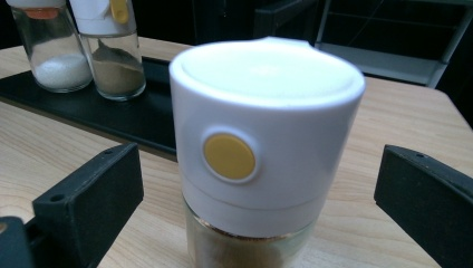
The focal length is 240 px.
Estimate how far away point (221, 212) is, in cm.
7.5
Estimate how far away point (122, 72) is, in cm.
28.1
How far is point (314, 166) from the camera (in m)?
0.064
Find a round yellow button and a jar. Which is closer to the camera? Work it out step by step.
Round yellow button: pixel (230, 159), depth: about 6.2 cm
Jar: pixel (44, 19), depth: about 26.8 cm
Comparison: 6.2 < 26.8
Closer: round yellow button
